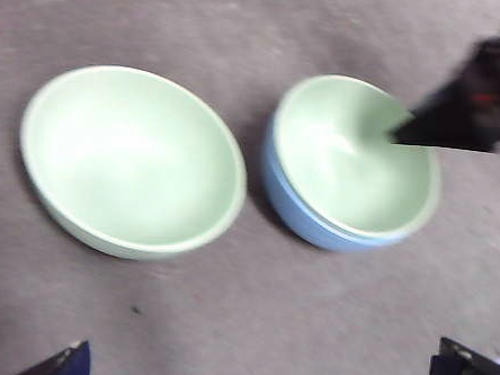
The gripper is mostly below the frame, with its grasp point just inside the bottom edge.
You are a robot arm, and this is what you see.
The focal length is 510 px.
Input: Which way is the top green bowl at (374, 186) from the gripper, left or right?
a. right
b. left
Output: a. right
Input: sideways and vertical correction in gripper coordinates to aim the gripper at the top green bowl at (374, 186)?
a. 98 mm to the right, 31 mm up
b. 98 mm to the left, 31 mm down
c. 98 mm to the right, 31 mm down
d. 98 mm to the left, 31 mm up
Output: c. 98 mm to the right, 31 mm down
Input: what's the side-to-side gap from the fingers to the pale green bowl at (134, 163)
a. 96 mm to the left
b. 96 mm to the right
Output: a. 96 mm to the left
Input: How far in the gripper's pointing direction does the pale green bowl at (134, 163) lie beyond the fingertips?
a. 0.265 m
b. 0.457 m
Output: a. 0.265 m
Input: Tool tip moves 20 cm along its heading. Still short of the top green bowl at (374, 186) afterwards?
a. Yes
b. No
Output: a. Yes
